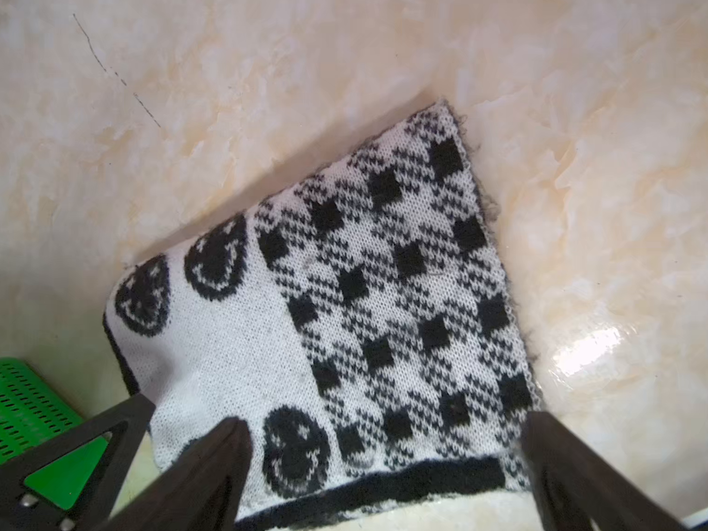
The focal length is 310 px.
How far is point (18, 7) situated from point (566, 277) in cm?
57.9

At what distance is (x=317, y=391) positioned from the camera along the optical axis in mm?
219

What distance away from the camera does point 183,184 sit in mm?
295

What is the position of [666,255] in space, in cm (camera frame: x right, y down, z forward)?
(19.2, -0.6, 17.6)

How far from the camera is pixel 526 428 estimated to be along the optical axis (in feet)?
0.302

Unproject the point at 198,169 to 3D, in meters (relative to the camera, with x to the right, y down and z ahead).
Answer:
(-0.136, -0.080, 0.288)

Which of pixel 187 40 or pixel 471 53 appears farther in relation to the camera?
pixel 187 40

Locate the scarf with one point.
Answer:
[321,302]

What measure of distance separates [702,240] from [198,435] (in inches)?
14.64

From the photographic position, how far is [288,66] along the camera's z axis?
252mm

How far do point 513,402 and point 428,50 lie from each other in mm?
226

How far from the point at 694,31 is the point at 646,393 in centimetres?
20.6

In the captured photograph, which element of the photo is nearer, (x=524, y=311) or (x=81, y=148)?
(x=524, y=311)

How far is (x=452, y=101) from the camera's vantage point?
212 mm

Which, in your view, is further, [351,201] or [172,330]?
[172,330]

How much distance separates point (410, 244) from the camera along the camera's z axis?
191 millimetres

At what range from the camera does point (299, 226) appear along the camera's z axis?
0.206 metres

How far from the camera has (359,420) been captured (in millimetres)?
210
